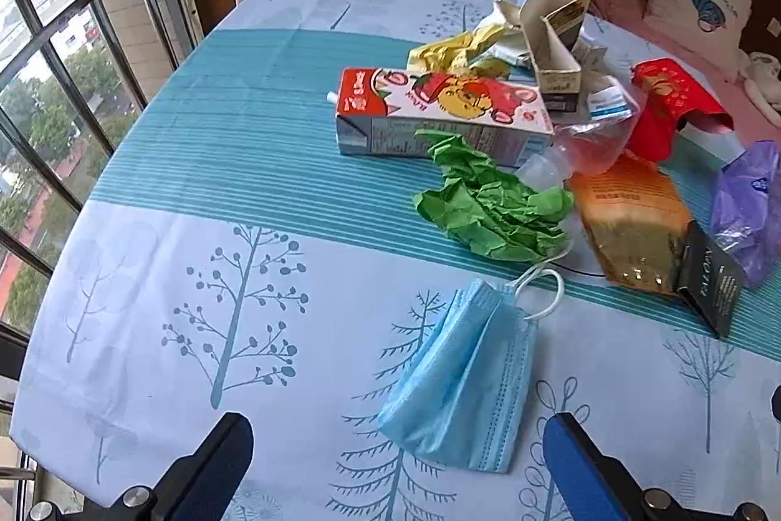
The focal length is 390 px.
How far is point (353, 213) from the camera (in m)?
0.223
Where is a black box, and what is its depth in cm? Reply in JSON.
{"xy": [714, 287], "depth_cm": 20.6}
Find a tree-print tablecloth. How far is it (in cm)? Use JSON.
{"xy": [197, 291], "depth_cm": 20.1}
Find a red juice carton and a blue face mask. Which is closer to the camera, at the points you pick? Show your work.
Red juice carton: at (434, 116), depth ≈ 20.5 cm
Blue face mask: at (462, 384), depth ≈ 16.9 cm
Compare the depths: 16.9 < 20.5
Closer to the camera: blue face mask
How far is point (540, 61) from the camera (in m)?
0.193
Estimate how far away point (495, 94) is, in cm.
21.5
